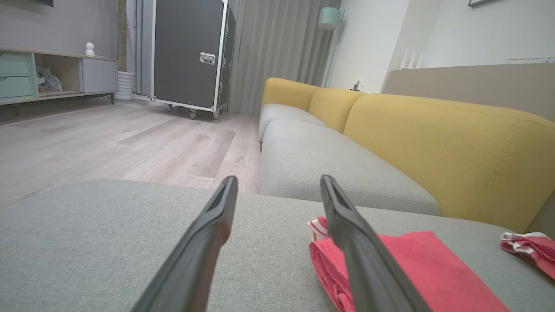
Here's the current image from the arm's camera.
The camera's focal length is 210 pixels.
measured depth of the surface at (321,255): 22 centimetres
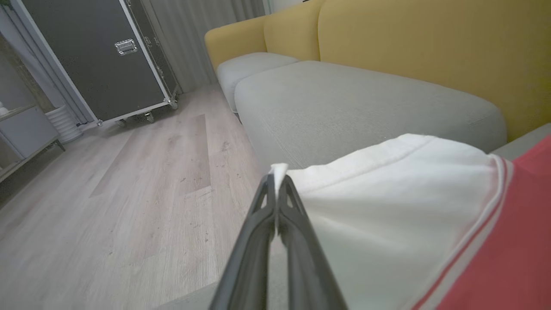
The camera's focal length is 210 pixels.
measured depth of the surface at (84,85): 179 centimetres
